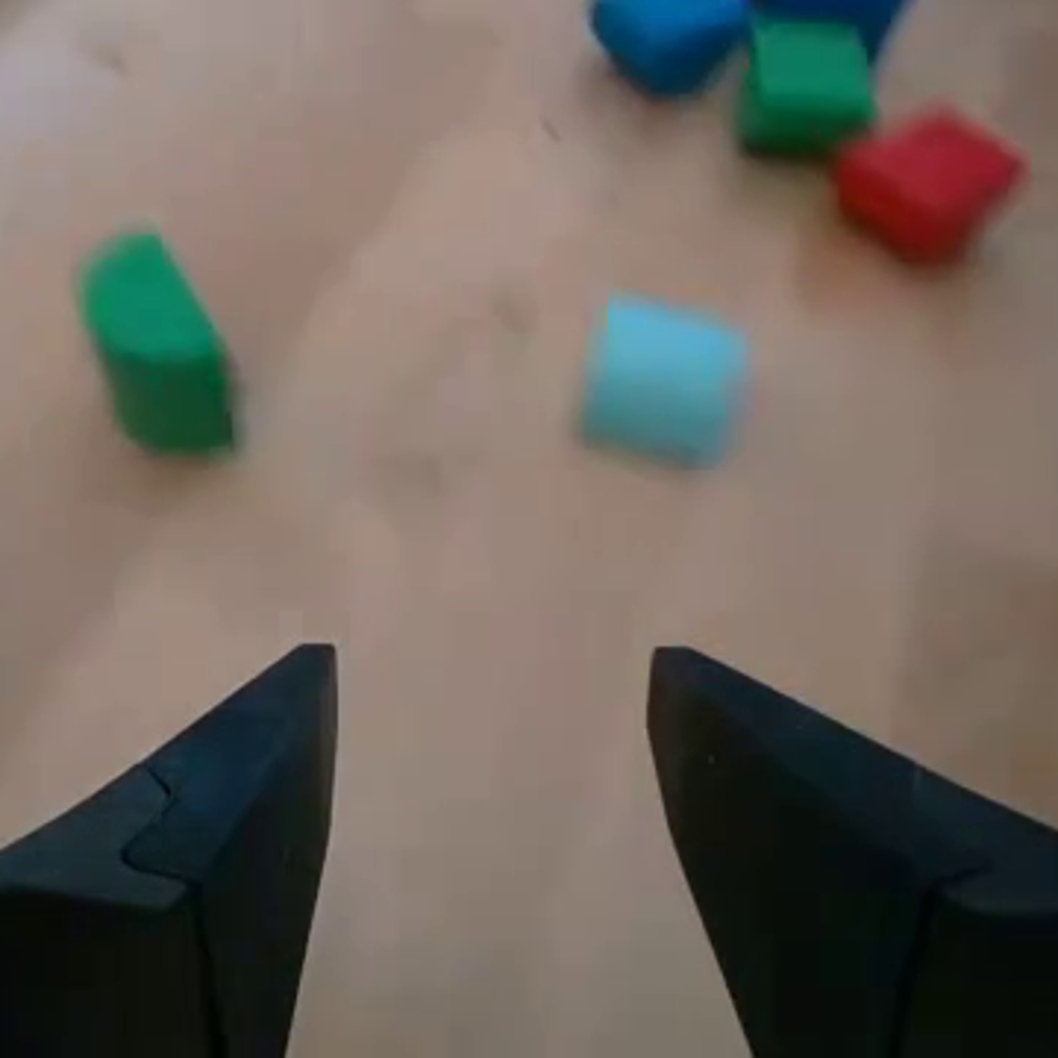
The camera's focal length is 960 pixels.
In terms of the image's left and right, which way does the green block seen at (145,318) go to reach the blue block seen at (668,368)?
right
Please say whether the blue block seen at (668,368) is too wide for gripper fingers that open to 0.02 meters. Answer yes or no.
yes
